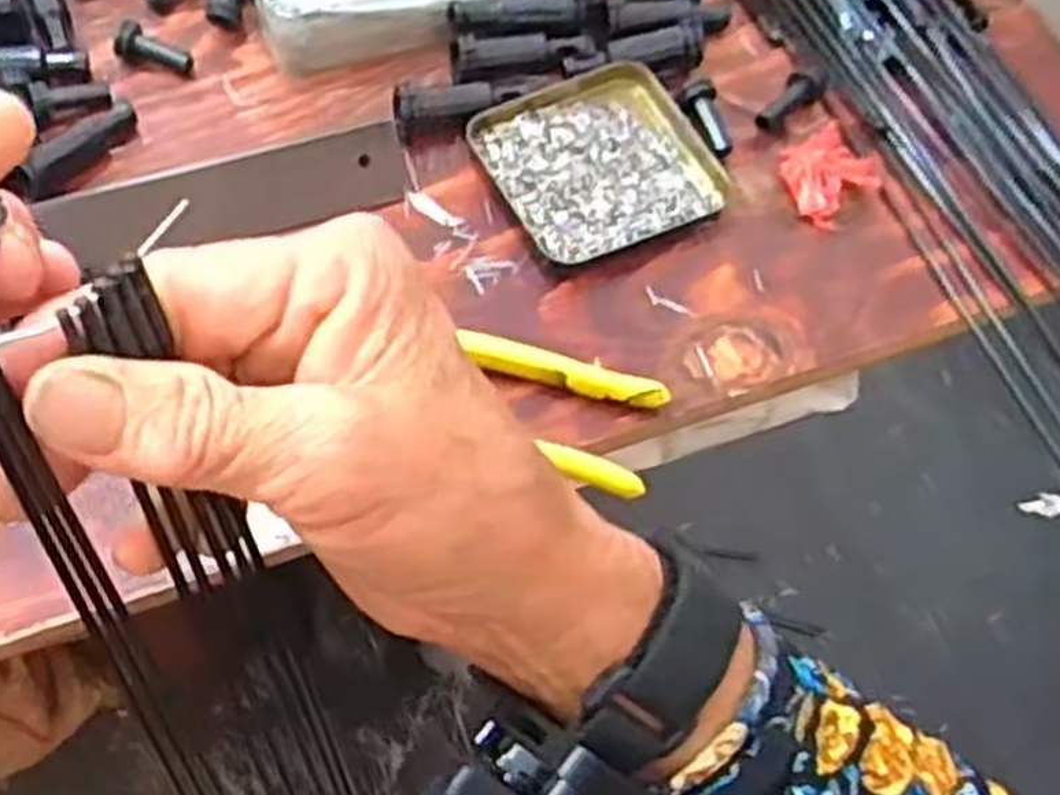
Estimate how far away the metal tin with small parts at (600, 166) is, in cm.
50.2
